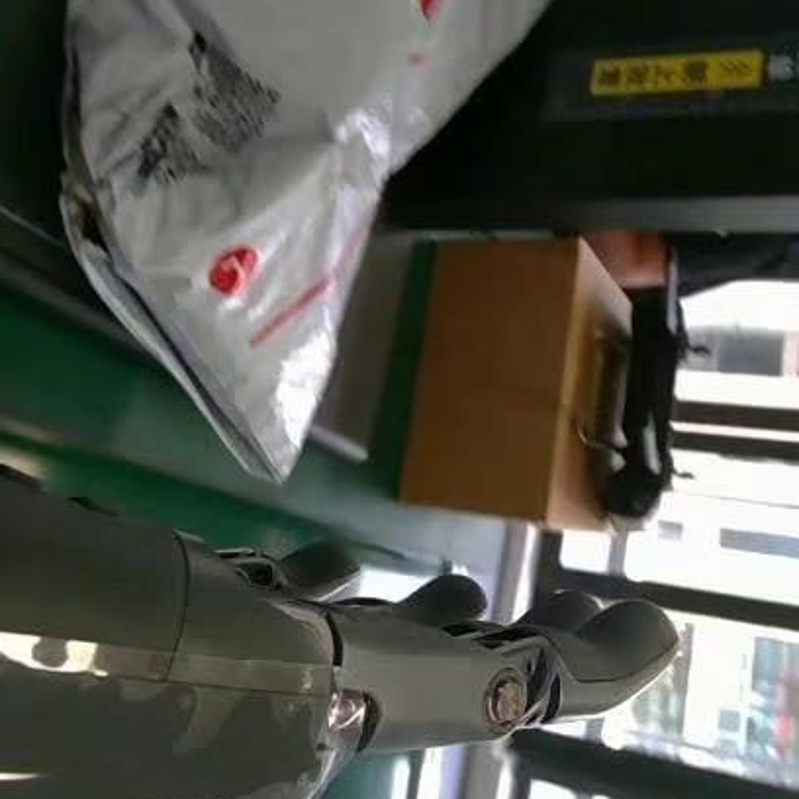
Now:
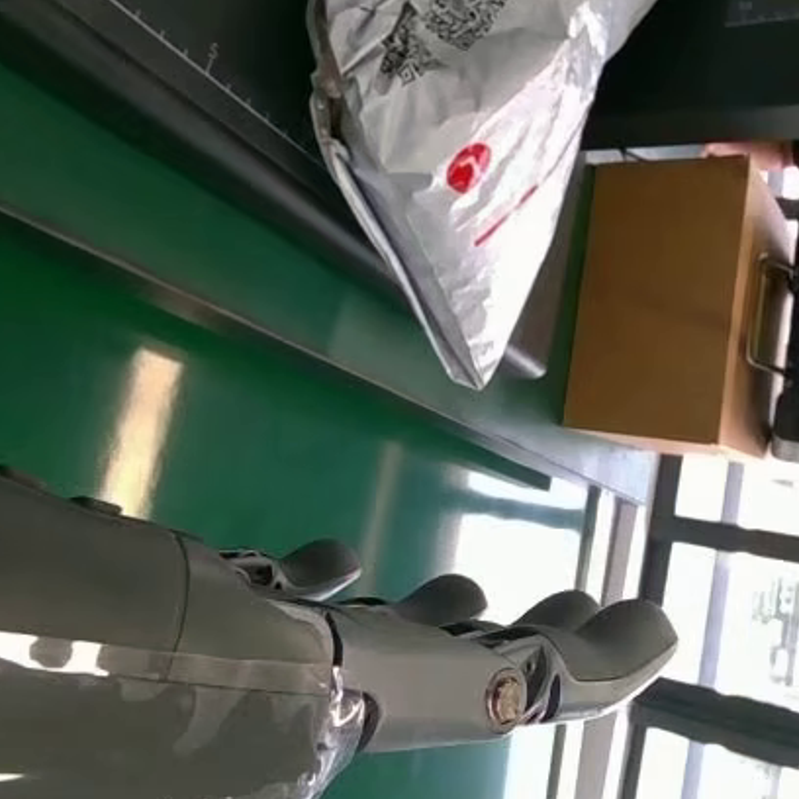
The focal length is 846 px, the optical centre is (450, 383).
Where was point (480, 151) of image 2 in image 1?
[246, 255]
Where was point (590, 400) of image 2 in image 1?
[428, 476]
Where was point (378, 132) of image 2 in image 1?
[131, 236]
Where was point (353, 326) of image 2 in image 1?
[143, 416]
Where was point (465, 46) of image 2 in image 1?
[234, 148]
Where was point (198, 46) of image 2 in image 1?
out of view
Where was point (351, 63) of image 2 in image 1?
[104, 166]
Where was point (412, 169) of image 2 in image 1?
[171, 272]
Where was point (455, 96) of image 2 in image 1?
[214, 202]
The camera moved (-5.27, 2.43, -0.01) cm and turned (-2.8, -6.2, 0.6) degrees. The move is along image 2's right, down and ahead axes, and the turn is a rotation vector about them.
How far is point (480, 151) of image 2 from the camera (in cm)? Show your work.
Match in image 1: (246, 255)
Lens distortion: small
Corrected for the turn = (246, 255) rotated by (2.8, 6.2, -0.6) degrees = (338, 217)
Shift in x = 338 - 480 = -142 px
Pixels from centre = 338 - 450 = -112 px
Depth = (focal length · move right - pixels from centre · move ahead) / shift = (846 · (-5.27) - (-112) · (-0.01)) / (-142) = (-4458.42 - 1.12) / (-142) = -4459.54 / (-142) = 31.4 cm
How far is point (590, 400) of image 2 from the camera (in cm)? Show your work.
Match in image 1: (428, 476)
Lens distortion: small
Corrected for the turn = (428, 476) rotated by (2.8, 6.2, -0.6) degrees = (520, 434)
Shift in x = 520 - 590 = -70 px
Pixels from centre = 520 - 450 = 70 px
Depth = (focal length · move right - pixels from centre · move ahead) / shift = (846 · (-5.27) - 70 · (-0.01)) / (-70) = (-4458.42 - (-0.7)) / (-70) = -4457.72 / (-70) = 63.7 cm
